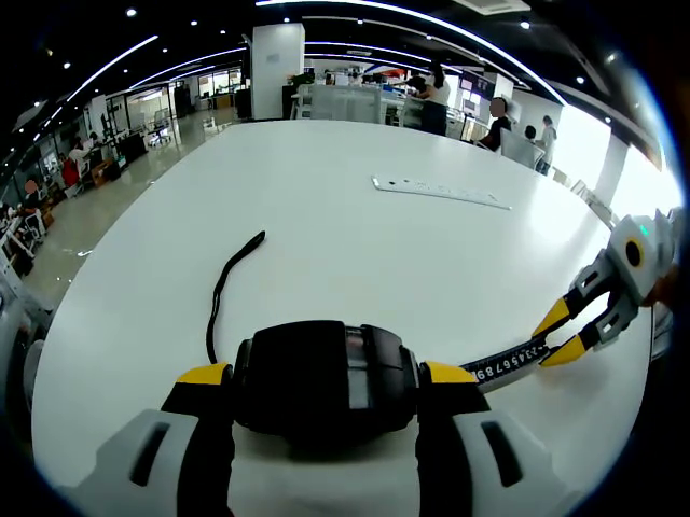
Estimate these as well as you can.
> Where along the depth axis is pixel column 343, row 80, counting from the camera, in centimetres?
Around 392.4 centimetres.
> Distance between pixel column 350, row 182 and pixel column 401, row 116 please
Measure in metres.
Around 3.229 metres.
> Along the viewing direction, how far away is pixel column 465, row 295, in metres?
Around 0.199 metres.
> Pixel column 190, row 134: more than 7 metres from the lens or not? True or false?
False.
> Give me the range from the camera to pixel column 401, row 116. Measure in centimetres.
Around 269.5 centimetres.
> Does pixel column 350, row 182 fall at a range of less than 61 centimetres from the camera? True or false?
True.
